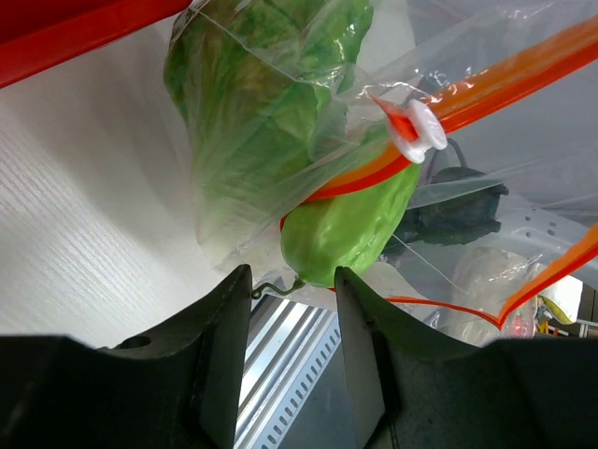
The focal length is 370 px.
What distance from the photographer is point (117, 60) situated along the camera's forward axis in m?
0.246

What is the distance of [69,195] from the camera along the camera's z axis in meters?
0.232

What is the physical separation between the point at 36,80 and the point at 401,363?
0.840ft

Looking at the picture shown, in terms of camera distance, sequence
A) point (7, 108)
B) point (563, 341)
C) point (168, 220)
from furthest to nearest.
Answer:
point (168, 220) → point (7, 108) → point (563, 341)

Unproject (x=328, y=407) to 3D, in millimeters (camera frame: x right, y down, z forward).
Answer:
(36, 232, 468)

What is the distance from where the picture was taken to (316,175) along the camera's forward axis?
0.517 feet

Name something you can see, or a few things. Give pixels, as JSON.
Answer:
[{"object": "bag", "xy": [523, 159]}]

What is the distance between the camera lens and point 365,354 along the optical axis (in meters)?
0.088

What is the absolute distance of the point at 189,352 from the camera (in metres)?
0.066

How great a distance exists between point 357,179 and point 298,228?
0.116 feet

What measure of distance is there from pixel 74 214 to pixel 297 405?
32.0 cm

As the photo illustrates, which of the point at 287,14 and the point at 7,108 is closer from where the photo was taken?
the point at 287,14

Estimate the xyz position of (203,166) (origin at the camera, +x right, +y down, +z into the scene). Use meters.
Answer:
(-0.050, -0.032, 0.189)

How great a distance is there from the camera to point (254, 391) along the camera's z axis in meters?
0.371

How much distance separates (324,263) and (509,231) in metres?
0.336

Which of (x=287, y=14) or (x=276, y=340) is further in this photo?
(x=276, y=340)

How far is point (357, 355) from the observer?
0.101 metres

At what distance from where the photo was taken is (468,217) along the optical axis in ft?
1.359
